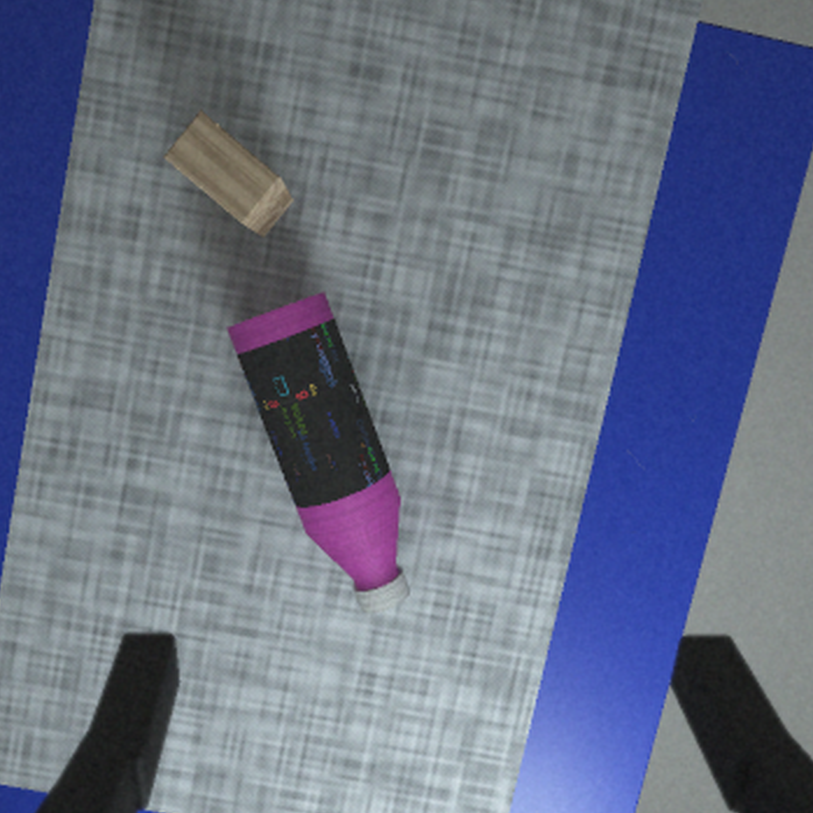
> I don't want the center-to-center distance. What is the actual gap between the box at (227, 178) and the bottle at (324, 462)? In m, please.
0.041
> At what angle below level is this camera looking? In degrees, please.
81
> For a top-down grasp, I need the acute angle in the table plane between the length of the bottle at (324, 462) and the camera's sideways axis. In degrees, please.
70
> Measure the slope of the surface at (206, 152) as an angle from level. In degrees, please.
0
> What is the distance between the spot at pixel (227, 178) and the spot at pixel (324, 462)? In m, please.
0.151
